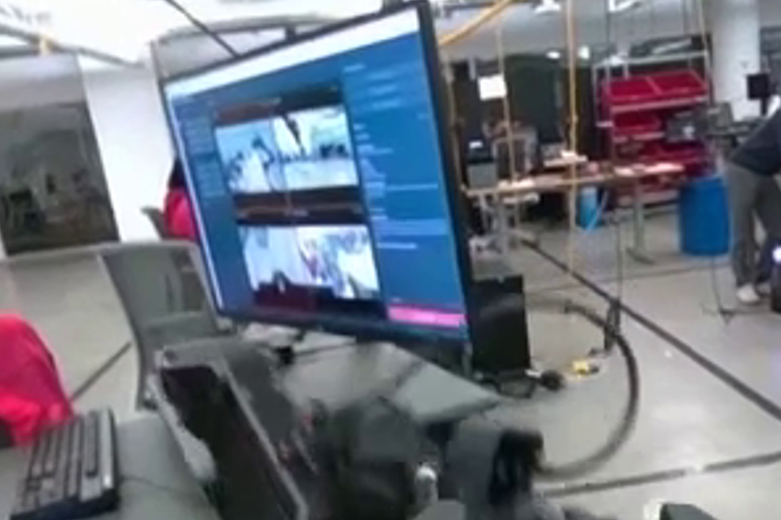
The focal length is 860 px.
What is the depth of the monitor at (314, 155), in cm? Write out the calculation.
Actual size ≈ 40.3 cm
Opposite edges: (294, 41), (346, 332)
Size in pixels = √((346 - 294)² + (332 - 41)²) = 296 px
Depth = focal length × actual size / size in pixels = 860 × 40.3 / 296 = 117.1 cm
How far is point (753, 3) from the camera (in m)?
5.593
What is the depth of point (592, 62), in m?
5.761
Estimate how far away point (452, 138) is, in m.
1.012
